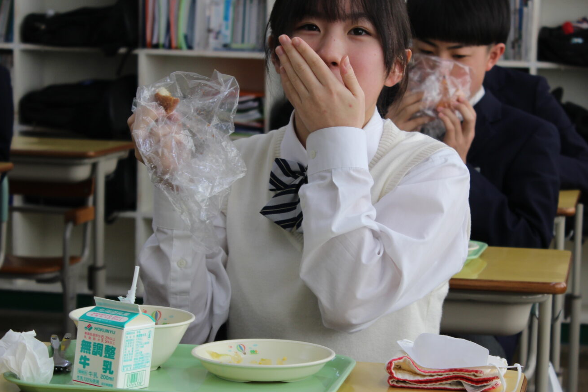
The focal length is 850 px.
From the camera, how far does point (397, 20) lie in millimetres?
1317

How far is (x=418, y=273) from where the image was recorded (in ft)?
3.91

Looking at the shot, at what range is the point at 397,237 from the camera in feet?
3.82

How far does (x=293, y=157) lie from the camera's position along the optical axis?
1387mm

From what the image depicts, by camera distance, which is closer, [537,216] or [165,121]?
[165,121]

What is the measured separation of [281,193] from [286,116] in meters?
0.88

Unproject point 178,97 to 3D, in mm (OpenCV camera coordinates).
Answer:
(-163, -140, 1218)

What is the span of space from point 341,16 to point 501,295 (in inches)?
29.3

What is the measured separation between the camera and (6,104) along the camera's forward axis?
3124mm

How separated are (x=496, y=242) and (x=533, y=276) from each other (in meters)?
0.55

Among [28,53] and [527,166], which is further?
[28,53]

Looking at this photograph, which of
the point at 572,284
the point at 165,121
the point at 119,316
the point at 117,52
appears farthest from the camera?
the point at 117,52

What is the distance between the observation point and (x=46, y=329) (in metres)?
4.08

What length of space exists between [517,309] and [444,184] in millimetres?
611

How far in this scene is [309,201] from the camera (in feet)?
3.79

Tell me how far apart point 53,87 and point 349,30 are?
343 centimetres

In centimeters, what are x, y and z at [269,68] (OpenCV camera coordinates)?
(-4, -22, 150)

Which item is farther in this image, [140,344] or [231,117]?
[231,117]

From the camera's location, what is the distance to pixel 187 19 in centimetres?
425

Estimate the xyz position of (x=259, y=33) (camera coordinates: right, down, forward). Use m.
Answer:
(-0.17, -0.80, 4.22)

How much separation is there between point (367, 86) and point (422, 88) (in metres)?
1.04

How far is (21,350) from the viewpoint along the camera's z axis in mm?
985

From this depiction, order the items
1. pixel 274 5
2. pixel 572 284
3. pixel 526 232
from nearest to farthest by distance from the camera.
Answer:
pixel 274 5, pixel 526 232, pixel 572 284
